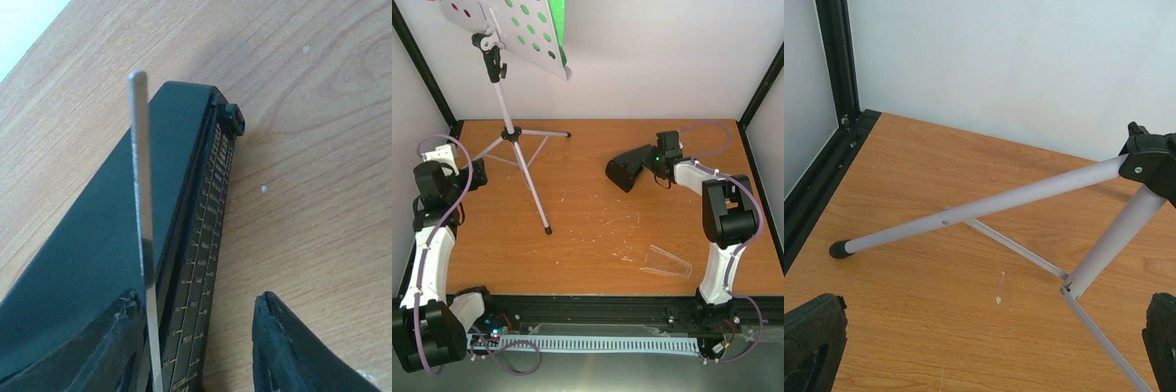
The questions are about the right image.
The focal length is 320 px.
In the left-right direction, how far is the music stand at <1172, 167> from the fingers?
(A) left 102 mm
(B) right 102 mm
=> B
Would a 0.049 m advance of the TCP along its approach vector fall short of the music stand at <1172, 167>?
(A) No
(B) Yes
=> B
